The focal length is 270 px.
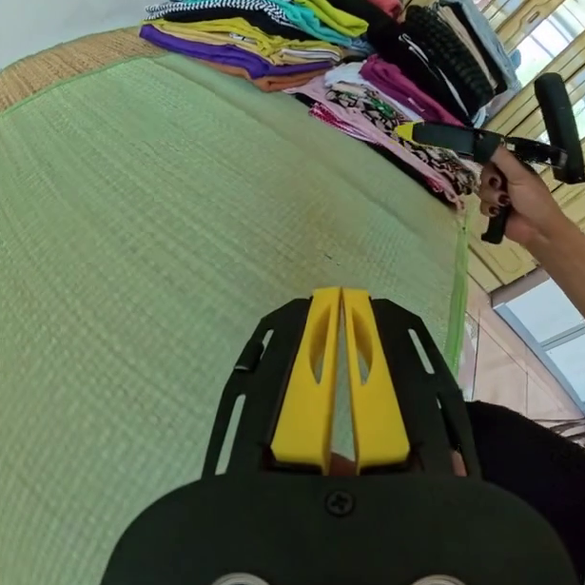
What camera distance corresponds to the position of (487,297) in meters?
1.456

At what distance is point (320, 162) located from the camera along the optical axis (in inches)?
17.00

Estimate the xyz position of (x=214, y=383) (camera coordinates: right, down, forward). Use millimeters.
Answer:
(-72, 80, 229)

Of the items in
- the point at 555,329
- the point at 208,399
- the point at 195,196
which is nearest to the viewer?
the point at 208,399

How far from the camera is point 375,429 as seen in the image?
0.207ft

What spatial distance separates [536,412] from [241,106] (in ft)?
7.473

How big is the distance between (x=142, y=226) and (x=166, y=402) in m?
0.183

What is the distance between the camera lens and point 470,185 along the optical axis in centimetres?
48.8

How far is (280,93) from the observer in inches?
20.55

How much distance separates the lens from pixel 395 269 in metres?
0.371

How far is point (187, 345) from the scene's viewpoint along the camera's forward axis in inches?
9.26

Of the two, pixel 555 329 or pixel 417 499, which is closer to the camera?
pixel 417 499

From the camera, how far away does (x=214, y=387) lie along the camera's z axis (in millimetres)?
227

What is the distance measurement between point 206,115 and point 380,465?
0.510 meters

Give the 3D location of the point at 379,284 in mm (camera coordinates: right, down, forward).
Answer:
(116, -11, 347)

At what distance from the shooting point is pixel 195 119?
379 mm

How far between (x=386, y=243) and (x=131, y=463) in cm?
41.5

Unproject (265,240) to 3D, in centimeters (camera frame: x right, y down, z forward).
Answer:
(-3.2, -6.2, 31.7)

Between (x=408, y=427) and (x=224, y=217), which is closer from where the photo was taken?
(x=408, y=427)

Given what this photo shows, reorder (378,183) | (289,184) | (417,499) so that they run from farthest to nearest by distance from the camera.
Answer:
(378,183) > (289,184) > (417,499)

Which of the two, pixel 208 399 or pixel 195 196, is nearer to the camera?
pixel 208 399

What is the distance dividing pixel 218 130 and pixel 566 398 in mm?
2653

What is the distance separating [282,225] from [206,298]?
0.136 m
